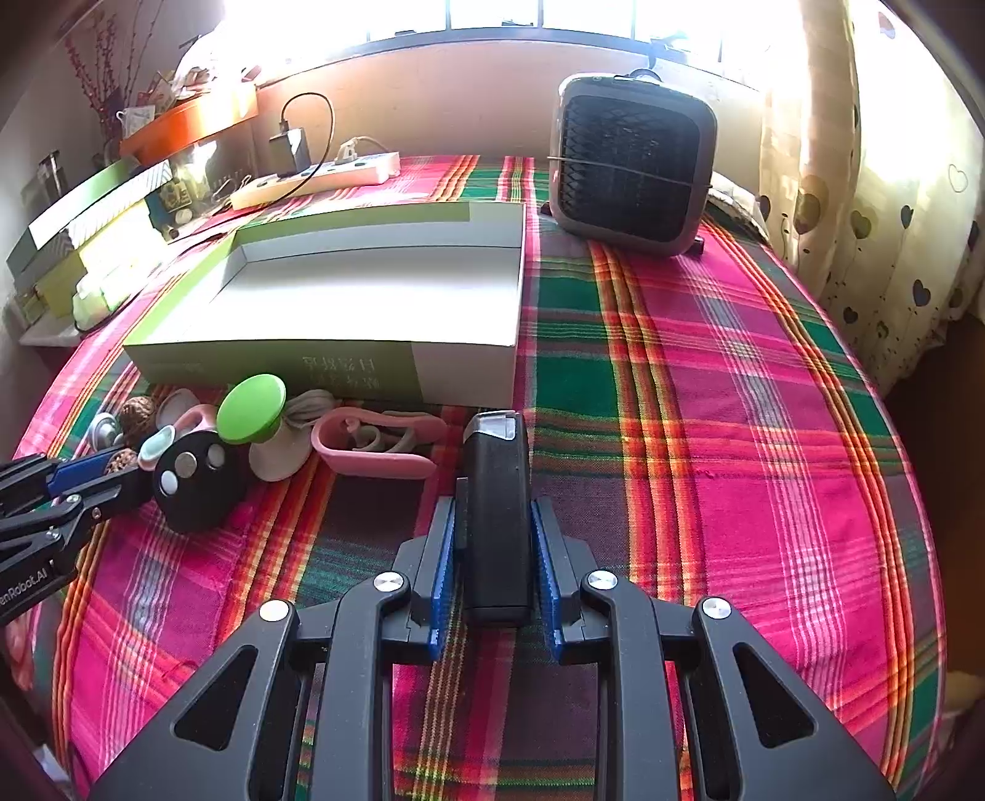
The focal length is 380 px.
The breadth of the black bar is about 2cm.
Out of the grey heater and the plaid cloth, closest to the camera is the plaid cloth.
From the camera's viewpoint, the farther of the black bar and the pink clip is the pink clip.
